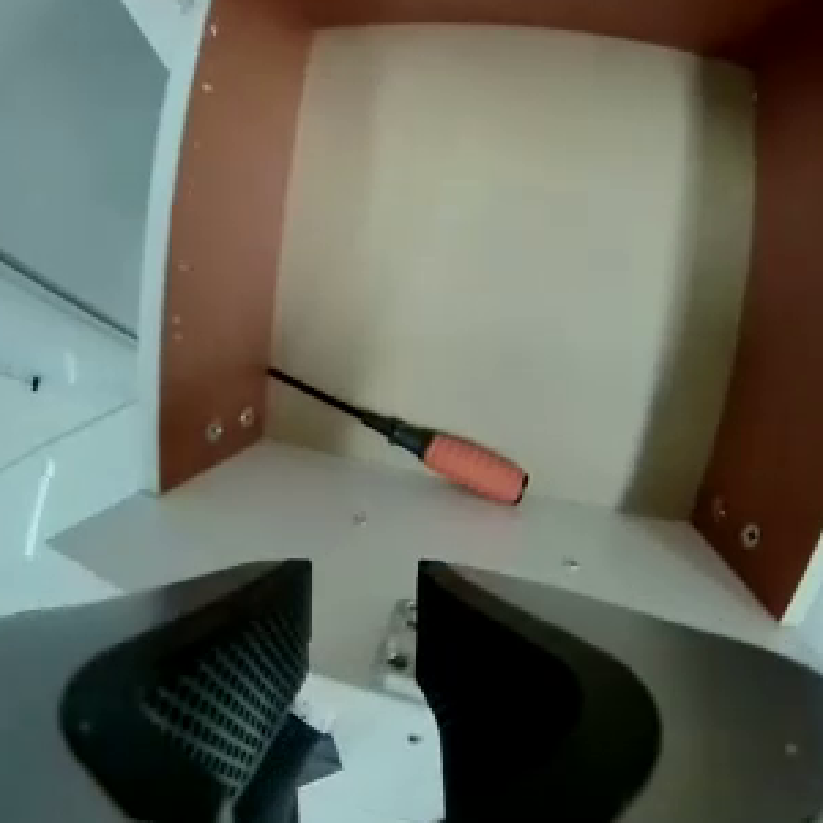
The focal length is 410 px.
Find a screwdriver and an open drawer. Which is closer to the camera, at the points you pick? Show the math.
Screwdriver: at (411, 438), depth ≈ 22.1 cm
Open drawer: at (220, 176), depth ≈ 18.0 cm
Compare the depths: 18.0 < 22.1
Closer: open drawer
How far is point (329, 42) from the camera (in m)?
0.213
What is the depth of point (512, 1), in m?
0.165
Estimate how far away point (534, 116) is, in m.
0.187
